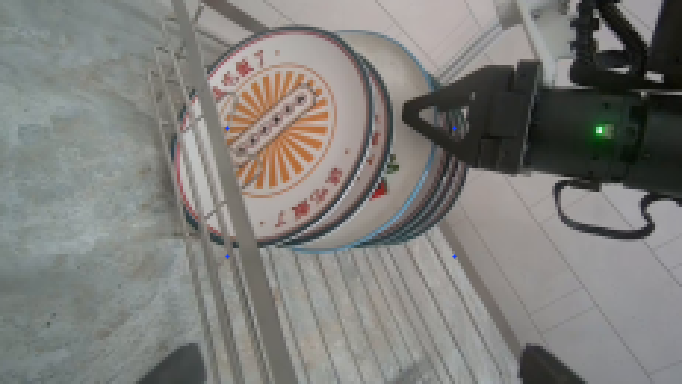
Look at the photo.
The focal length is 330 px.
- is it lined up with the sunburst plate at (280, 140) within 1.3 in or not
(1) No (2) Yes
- (1)
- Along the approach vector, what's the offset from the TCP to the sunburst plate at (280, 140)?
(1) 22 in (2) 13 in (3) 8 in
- (3)
